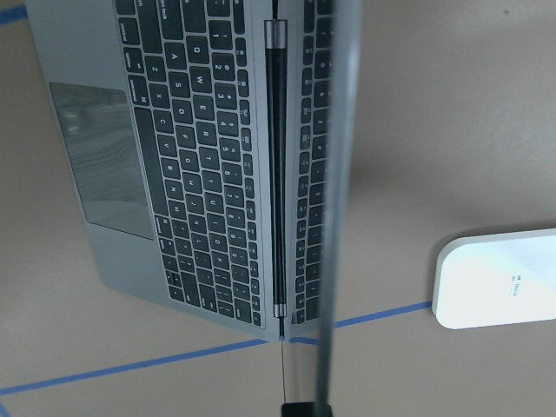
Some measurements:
Of point (190, 214) and point (281, 167), the lower depth value goes to point (281, 167).
Of point (153, 321) and point (220, 268), the lower depth value goes to point (220, 268).
Of point (163, 210) and point (254, 201), the lower depth value goes to point (254, 201).
The distance from point (281, 167) to point (254, 201) is 40 mm.
A string stretched from point (220, 268) to point (153, 321) would measure 165 mm.
